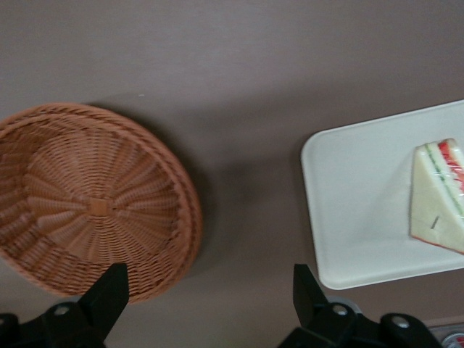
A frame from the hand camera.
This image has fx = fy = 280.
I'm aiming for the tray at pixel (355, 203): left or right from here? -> Right
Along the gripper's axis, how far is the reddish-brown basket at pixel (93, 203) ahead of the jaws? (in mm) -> 231 millimeters
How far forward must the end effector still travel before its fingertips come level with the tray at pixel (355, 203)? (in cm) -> 24.2 centimeters
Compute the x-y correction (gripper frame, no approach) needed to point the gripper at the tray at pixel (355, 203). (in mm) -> Right: 190 millimeters and down: 25 millimeters
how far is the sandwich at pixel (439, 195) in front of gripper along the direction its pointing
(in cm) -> 19.8 centimeters
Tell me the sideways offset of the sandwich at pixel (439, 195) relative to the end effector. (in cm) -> Right: 27.9 centimeters
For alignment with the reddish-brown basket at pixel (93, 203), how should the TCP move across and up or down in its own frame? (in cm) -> Left: 18.4 centimeters and down: 2.2 centimeters
